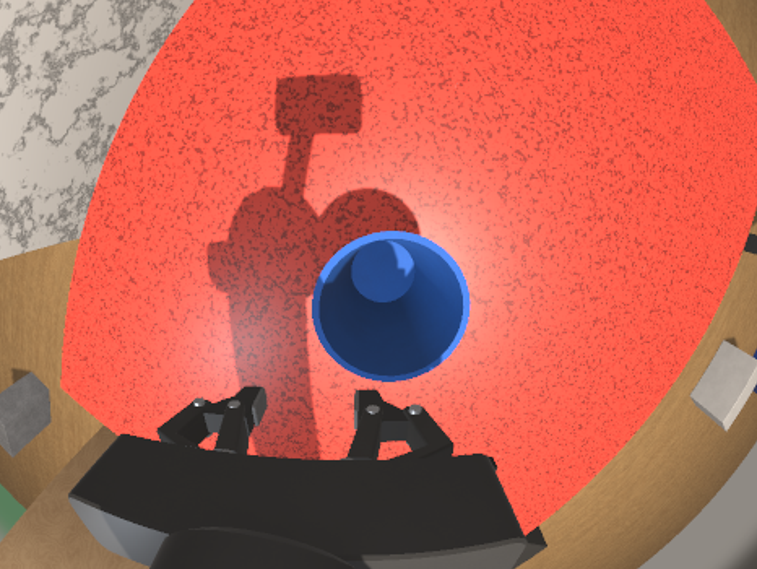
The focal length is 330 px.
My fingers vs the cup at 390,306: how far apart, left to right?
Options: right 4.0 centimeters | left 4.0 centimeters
right 4.0 centimeters
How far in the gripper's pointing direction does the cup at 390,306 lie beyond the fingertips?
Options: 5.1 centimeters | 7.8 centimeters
7.8 centimeters
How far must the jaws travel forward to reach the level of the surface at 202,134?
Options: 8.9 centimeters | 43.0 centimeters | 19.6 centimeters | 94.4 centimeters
8.9 centimeters
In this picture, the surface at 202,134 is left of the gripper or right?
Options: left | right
left
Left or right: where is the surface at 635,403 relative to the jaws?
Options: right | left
right
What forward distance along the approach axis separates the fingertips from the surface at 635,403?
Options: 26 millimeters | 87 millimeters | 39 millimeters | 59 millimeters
87 millimeters
